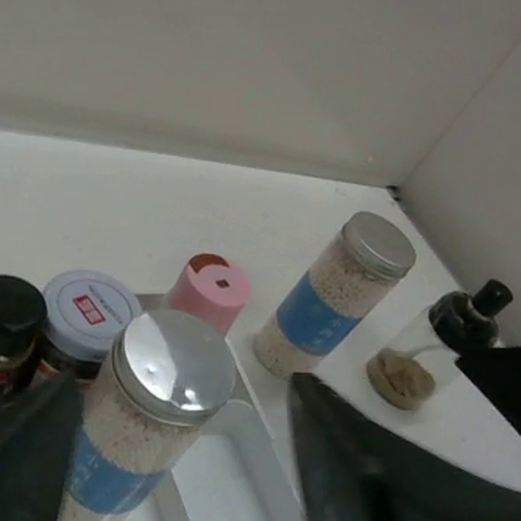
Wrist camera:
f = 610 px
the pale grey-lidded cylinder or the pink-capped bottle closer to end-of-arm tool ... The pale grey-lidded cylinder.
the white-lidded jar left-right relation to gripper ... Left.
